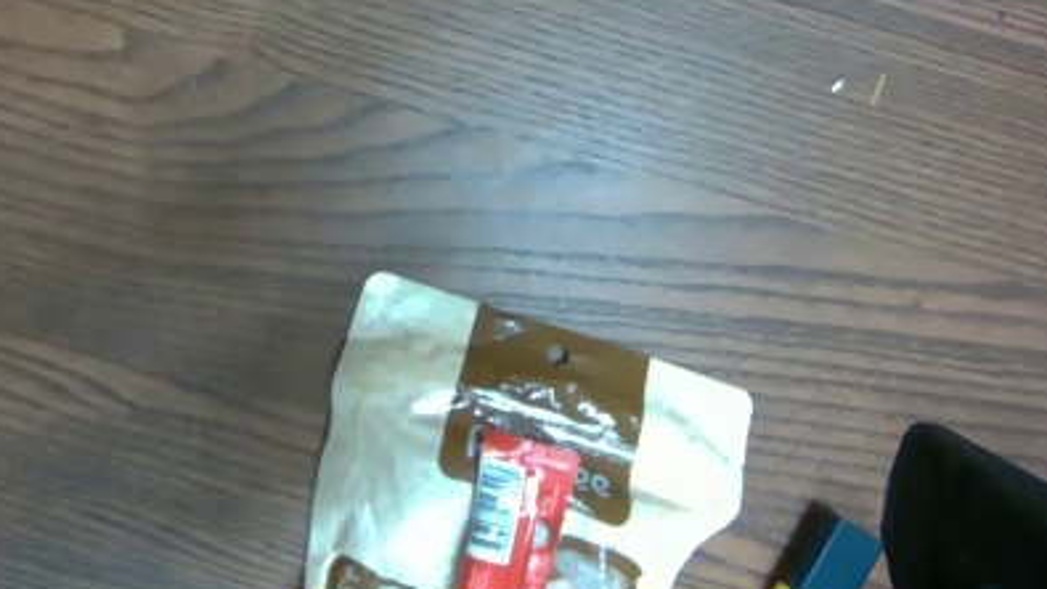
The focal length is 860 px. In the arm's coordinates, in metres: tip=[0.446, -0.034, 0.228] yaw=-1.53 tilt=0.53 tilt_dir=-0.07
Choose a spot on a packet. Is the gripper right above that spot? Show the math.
Packet: at (457, 370)
Where the gripper would land: (366, 304)
Gap right in the image ≈ 0.034 m
Gap up in the image ≈ -0.024 m
Image right, in the arm's axes = (cos(yaw), sin(yaw)) = (cos(-1.53), sin(-1.53)) = (0.041, -0.999)
Image up, in the arm's axes = (-sin(yaw), cos(yaw)) = (0.999, 0.041)
Move = gap right × image right + gap up × image up = 0.034 × (0.041, -0.999) + (-0.024) × (0.999, 0.041) = (-0.023, -0.035) m
New position = tip + move = (0.446, -0.034) + (-0.023, -0.035) = (0.423, -0.069) m
Distance to move = √((-0.023)² + (-0.035)²) = 0.042 m
Lined up (within 0.02 m)? 0.042 ≥ 0.02, so no
